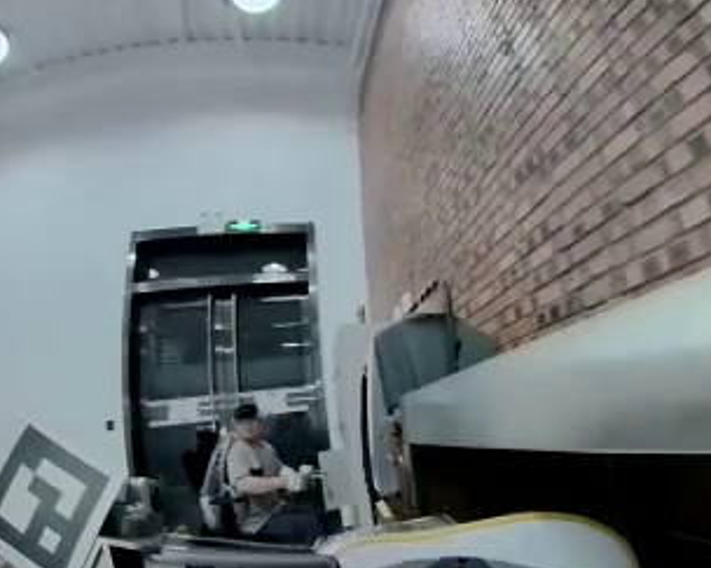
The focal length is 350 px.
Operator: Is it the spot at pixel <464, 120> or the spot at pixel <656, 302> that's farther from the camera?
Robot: the spot at pixel <464, 120>
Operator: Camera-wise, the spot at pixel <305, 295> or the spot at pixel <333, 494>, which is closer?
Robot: the spot at pixel <333, 494>
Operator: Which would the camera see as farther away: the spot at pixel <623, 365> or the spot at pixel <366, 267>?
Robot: the spot at pixel <366, 267>
